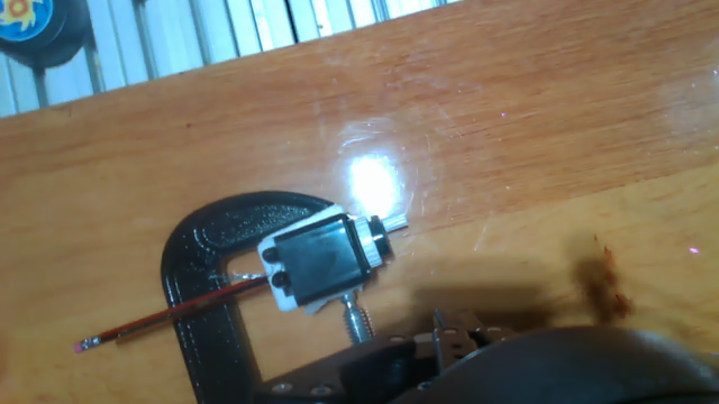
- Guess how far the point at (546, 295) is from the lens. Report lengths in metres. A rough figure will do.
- ~0.37 m
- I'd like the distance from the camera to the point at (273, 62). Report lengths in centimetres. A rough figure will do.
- ~39 cm
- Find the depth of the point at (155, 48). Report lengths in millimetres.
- ~398 mm
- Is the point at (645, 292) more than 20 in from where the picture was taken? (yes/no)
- No
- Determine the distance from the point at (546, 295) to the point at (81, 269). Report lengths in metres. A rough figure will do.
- ~0.35 m
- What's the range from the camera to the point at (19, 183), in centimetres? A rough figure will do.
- ~39 cm
